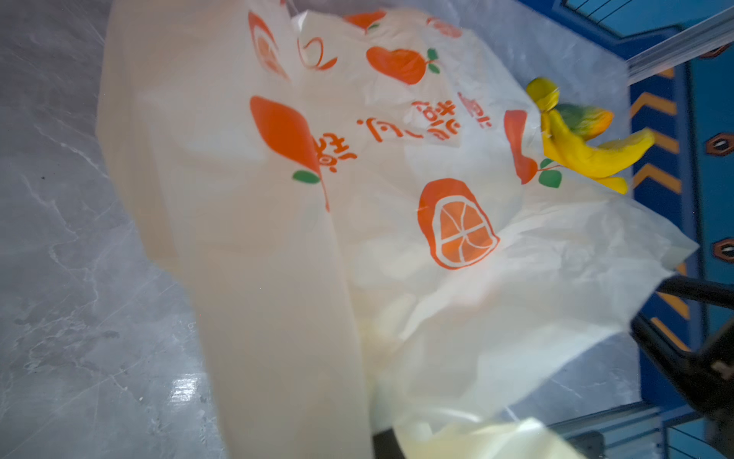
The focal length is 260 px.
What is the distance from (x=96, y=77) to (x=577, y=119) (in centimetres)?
57.3

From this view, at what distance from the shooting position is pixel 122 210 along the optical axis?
25.0cm

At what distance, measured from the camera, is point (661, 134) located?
0.606 m

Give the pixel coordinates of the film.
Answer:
(397, 199)

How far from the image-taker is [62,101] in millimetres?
240

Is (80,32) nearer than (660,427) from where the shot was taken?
Yes

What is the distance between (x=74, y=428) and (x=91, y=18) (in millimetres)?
360

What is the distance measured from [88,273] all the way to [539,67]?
0.724 meters

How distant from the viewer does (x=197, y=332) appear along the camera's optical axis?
0.269 meters

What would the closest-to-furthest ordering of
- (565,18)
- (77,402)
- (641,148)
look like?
1. (77,402)
2. (641,148)
3. (565,18)

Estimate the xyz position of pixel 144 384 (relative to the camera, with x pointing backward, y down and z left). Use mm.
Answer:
(-247, 144, 208)

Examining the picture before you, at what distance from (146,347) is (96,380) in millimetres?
43

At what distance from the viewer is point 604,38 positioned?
56.1cm

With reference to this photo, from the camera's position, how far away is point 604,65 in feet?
1.877

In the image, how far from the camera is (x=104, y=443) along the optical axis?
0.235 metres

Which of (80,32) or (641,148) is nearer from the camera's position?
(80,32)

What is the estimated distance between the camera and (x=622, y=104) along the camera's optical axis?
0.586 meters

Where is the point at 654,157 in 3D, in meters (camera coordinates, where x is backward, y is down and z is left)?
(-0.613, -0.154, -0.706)
